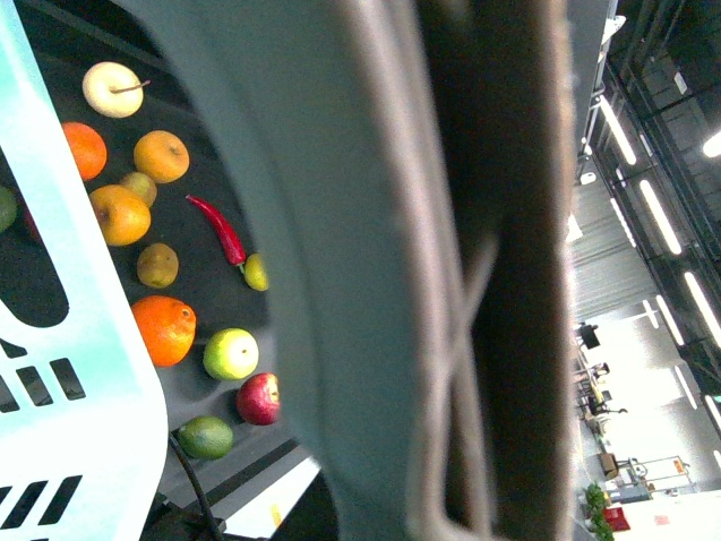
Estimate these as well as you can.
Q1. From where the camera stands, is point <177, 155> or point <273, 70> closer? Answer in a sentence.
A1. The closer one is point <273, 70>.

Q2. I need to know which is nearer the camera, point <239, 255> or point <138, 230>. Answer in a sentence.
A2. I'd say point <138, 230>.

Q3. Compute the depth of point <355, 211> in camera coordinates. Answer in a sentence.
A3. Its depth is about 6.8 centimetres.

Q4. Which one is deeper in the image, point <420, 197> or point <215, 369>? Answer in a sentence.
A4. Point <215, 369> lies farther out.

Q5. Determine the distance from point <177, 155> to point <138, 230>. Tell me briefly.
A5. 17.5 centimetres

